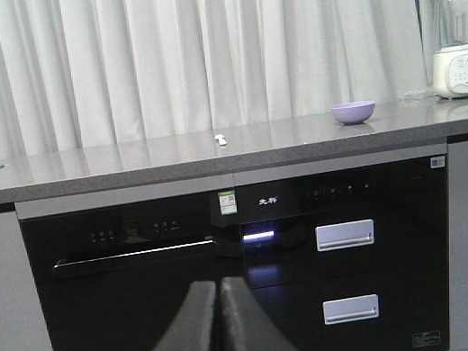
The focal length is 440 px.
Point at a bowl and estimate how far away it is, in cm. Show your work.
Location: (352, 112)
Opposite edges: (334, 115), (373, 110)
Span in pixels = √((373 − 334)² + (115 − 110)²) = 39 px
Actual span ≈ 11.2 cm
Depth = focal length × actual span / span in pixels = 440 × 11.2 / 39 = 126.4 cm
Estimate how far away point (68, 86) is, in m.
1.75
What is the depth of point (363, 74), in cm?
176.1
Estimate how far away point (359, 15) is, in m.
1.70
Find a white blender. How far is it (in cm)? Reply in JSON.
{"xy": [465, 58], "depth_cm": 150.2}
